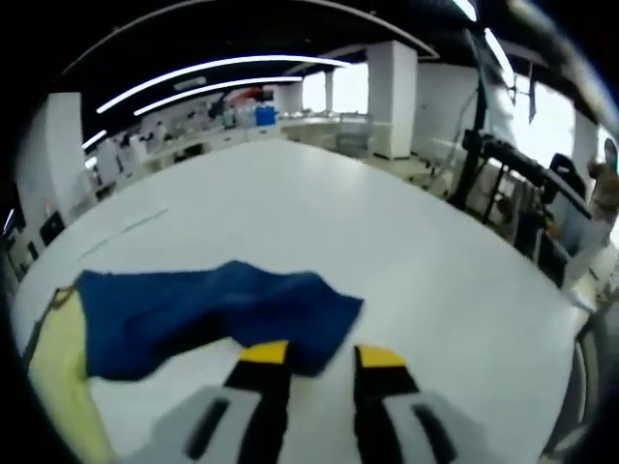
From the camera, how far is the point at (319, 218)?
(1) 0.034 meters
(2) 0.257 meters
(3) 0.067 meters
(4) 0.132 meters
2
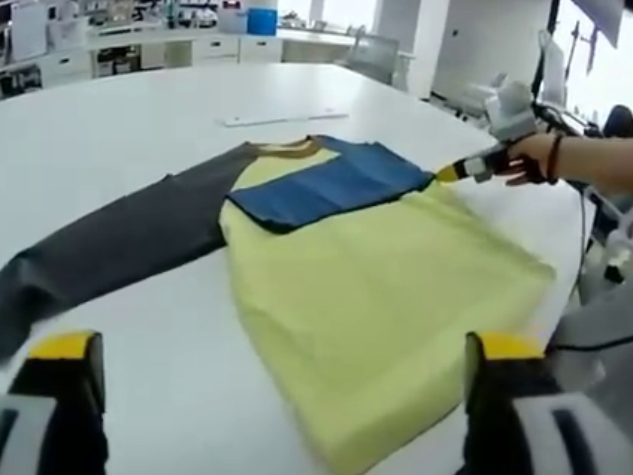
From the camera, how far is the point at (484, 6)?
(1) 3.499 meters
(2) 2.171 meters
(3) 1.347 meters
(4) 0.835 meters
1
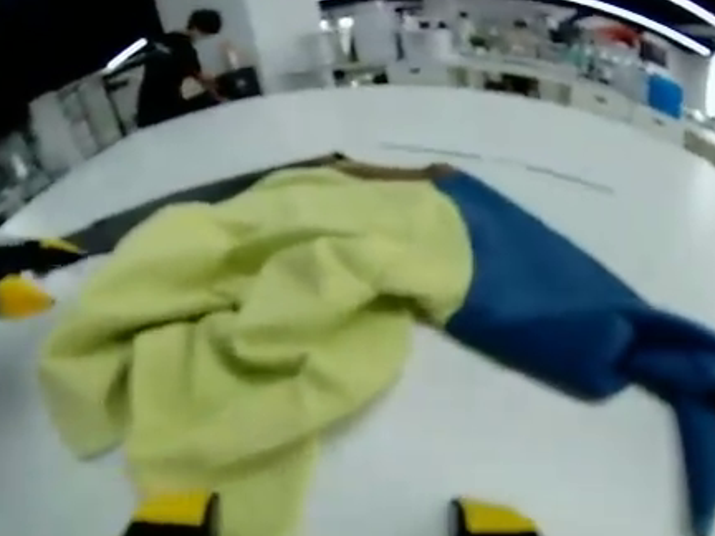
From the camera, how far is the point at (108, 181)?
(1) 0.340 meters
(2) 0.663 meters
2
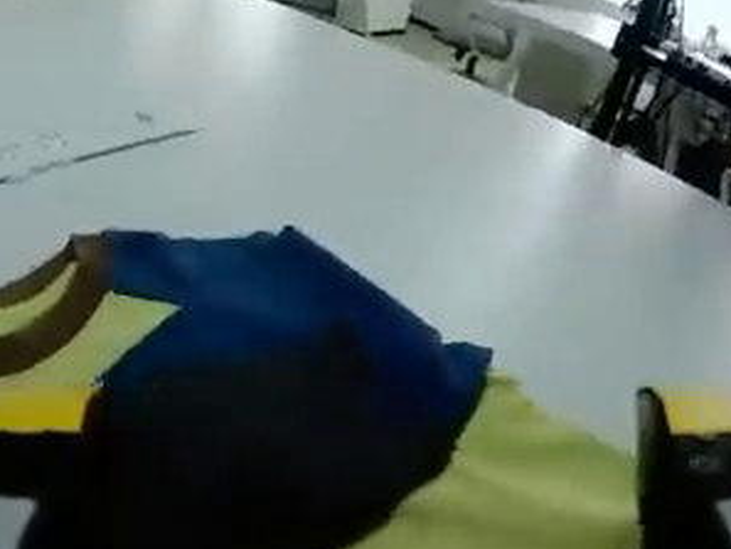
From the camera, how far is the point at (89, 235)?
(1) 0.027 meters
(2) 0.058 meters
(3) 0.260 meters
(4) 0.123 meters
3
